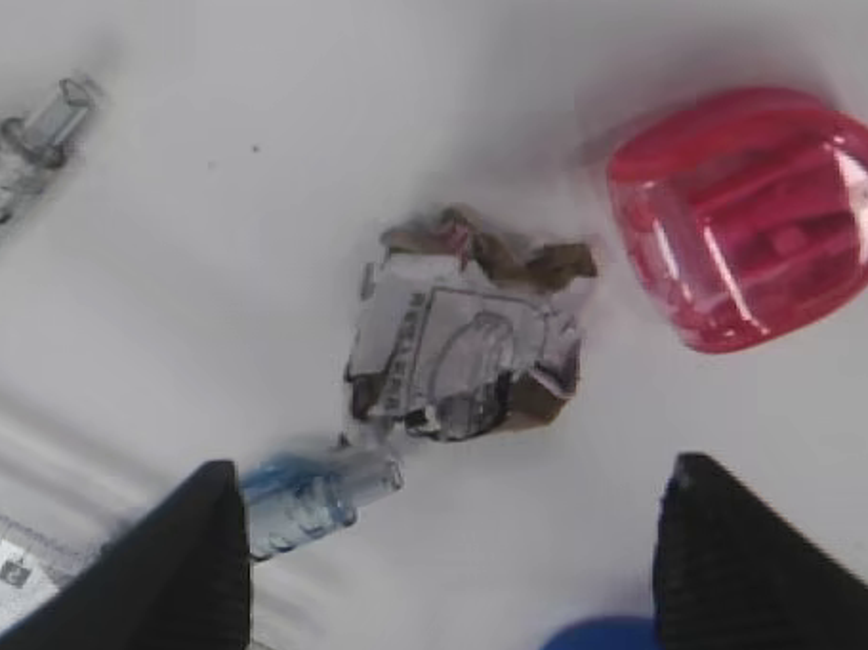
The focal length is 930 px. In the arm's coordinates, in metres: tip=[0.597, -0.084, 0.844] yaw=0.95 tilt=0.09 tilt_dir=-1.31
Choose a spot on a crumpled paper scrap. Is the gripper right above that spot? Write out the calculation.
Crumpled paper scrap: at (456, 347)
Where the gripper would land: (451, 389)
Offset right in the image ≈ 0.001 m
Offset up in the image ≈ 0.006 m
Image right, in the arm's axes = (cos(yaw), sin(yaw)) = (cos(0.95), sin(0.95)) = (0.582, 0.813)
Image up, in the arm's axes = (-sin(yaw), cos(yaw)) = (-0.813, 0.582)
Move = offset right × image right + offset up × image up = 0.001 × (0.582, 0.813) + 0.006 × (-0.813, 0.582) = (-0.004, 0.004) m
New position = tip + move = (0.597, -0.084) + (-0.004, 0.004) = (0.593, -0.080) m
Distance to move = √((-0.004)² + 0.004²) = 0.006 m
Lined up (within 0.02 m)? 0.006 < 0.02, so yes
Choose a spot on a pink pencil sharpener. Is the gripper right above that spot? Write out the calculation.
Pink pencil sharpener: at (758, 216)
Where the gripper would land: (451, 389)
Offset right in the image ≈ 0.046 m
Offset up in the image ≈ 0.022 m
Image right, in the arm's axes = (cos(yaw), sin(yaw)) = (cos(0.95), sin(0.95)) = (0.582, 0.813)
Image up, in the arm's axes = (-sin(yaw), cos(yaw)) = (-0.813, 0.582)
Move = offset right × image right + offset up × image up = 0.046 × (0.582, 0.813) + 0.022 × (-0.813, 0.582) = (0.009, 0.050) m
New position = tip + move = (0.597, -0.084) + (0.009, 0.050) = (0.606, -0.034) m
Distance to move = √(0.009² + 0.050²) = 0.051 m
Lined up (within 0.02 m)? 0.051 ≥ 0.02, so no
